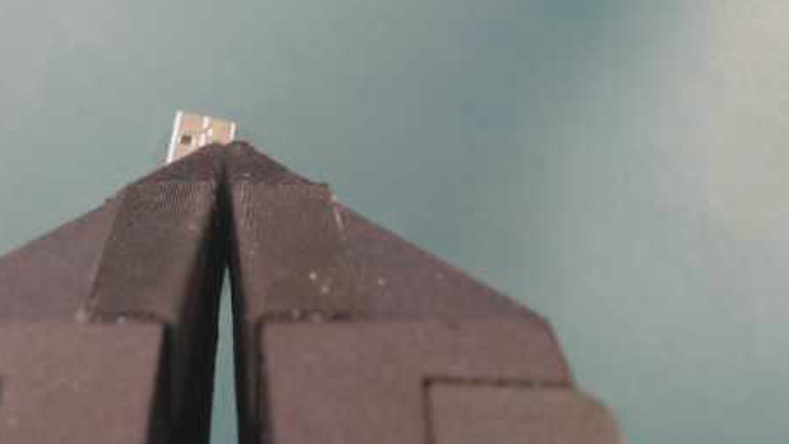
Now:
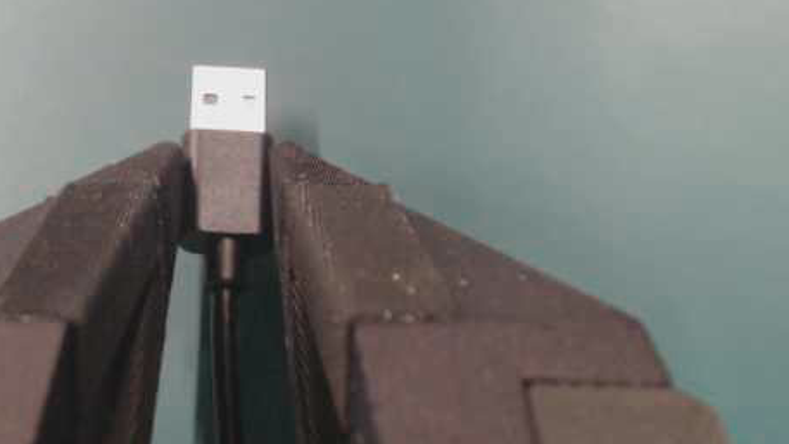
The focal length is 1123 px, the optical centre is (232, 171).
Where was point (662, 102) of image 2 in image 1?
[780, 424]
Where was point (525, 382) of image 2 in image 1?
on the gripper
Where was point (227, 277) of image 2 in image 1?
hidden
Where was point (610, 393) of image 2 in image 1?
on the gripper
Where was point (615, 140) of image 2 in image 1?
[732, 439]
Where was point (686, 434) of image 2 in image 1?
on the gripper
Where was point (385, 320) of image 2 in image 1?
on the gripper
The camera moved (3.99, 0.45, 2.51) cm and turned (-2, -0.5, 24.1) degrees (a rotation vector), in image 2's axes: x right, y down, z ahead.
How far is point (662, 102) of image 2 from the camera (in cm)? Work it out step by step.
Match in image 1: (780, 424)
Lens distortion: small
Corrected for the turn = (780, 424) rotated by (2, 0.5, -24.1) degrees = (838, 138)
Shift in x = 838 - 662 = 176 px
Pixels from centre = 838 - 232 = 606 px
Depth = (focal length * move right - pixels from centre * move ahead) / shift = (1123 * 3.99 - 606 * 2.51) / 176 = (4480.77 - 1521.06) / 176 = 2959.71 / 176 = 16.8 cm
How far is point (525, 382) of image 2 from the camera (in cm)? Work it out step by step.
Match in image 1: it moves with the camera, so can't triangulate
Depth by eye: about 8.0 cm
